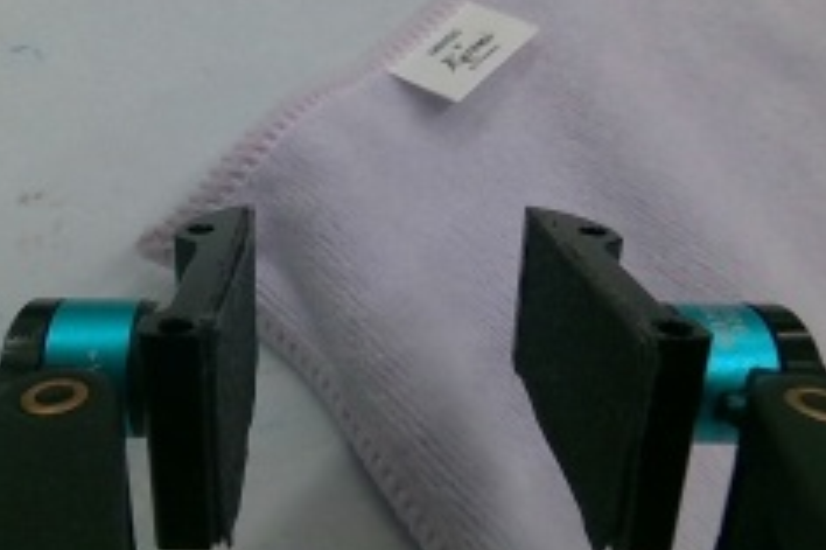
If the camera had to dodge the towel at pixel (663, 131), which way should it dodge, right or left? left
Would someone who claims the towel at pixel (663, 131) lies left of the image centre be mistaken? yes
